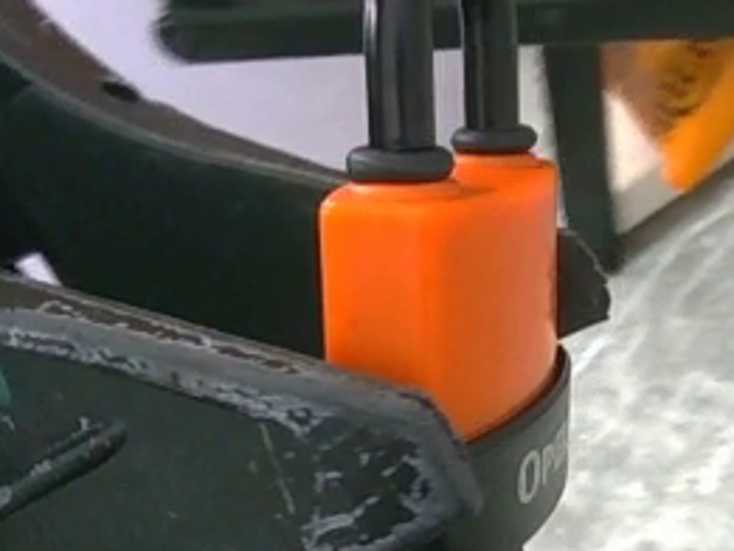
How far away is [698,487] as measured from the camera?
0.384m

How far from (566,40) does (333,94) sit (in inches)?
16.51

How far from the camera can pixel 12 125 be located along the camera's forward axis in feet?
0.576

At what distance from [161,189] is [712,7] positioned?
0.271m

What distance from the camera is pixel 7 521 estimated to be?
12.3cm

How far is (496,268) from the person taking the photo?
115 mm

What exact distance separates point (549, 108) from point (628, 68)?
0.137 ft

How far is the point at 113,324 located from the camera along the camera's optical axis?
112mm

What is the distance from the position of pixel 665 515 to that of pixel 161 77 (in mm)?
511

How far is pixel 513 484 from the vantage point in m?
0.120

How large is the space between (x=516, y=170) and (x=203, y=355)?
4.0 cm

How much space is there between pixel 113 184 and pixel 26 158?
0.015 meters

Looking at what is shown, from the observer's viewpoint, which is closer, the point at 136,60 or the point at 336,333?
the point at 336,333

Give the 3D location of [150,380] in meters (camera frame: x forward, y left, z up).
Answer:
(0.109, 0.021, -0.010)

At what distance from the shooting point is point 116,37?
0.774m

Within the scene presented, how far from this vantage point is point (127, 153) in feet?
0.552

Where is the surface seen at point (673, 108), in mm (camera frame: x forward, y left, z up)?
(437, -121, 66)

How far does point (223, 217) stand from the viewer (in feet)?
0.538

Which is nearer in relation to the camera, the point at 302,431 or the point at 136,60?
the point at 302,431

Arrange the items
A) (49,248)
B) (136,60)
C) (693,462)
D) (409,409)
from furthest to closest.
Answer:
1. (136,60)
2. (693,462)
3. (49,248)
4. (409,409)

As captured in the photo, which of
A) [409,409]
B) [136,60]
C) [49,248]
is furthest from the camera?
[136,60]

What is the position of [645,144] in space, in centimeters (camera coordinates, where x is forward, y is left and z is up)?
(47.5, -12.0, 5.6)
